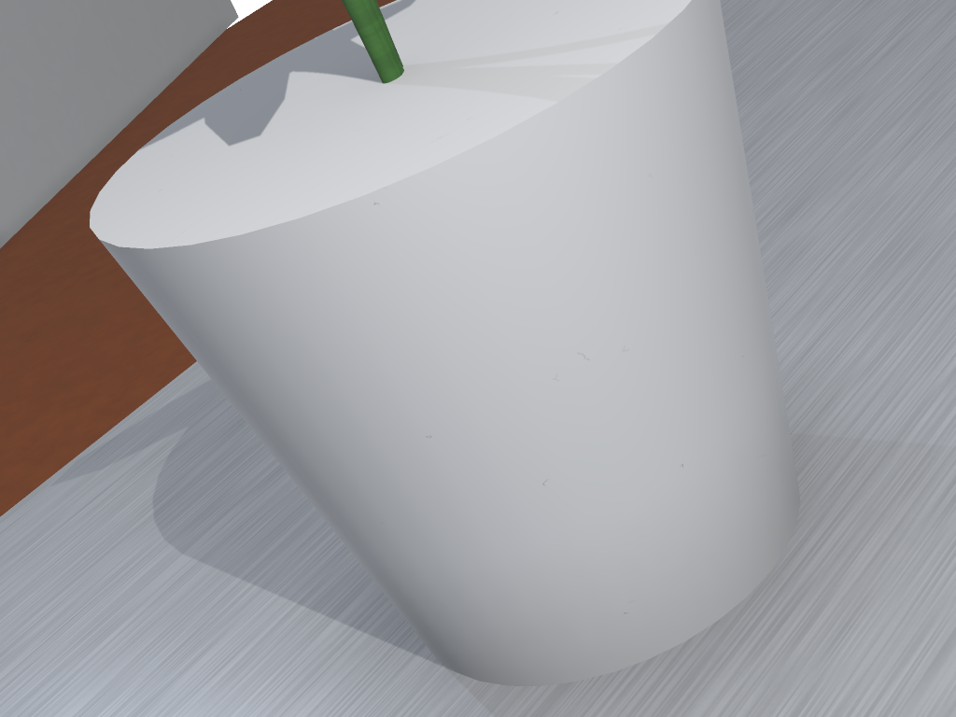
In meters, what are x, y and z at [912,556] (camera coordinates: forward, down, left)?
(0.317, 0.040, -0.088)

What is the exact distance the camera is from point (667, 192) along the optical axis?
0.280 meters

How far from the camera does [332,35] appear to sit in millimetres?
371

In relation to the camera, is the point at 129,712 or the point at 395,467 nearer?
the point at 395,467

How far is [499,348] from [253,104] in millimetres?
100

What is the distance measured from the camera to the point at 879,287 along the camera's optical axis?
41.9cm

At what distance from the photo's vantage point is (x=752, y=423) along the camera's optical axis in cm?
31.6

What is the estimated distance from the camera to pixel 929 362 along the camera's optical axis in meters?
0.377

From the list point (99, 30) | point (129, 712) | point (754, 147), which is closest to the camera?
point (129, 712)

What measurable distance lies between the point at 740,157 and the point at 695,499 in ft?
0.221

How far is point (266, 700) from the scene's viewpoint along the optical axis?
365 mm

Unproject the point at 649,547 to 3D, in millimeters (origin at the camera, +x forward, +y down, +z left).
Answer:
(308, 37, -33)

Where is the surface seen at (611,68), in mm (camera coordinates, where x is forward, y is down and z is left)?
(262, -48, -22)

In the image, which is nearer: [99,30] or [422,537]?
[422,537]

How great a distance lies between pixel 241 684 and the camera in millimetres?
375

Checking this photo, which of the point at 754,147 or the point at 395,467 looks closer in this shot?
the point at 395,467

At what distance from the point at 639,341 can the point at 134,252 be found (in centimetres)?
9.3

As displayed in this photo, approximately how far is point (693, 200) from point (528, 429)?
5.1cm

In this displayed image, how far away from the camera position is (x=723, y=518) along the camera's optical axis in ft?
1.034

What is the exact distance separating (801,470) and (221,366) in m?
0.139

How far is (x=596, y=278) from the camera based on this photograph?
27.6 cm

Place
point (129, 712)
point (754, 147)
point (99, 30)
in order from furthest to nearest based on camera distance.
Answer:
1. point (99, 30)
2. point (754, 147)
3. point (129, 712)

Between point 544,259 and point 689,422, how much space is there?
0.052m
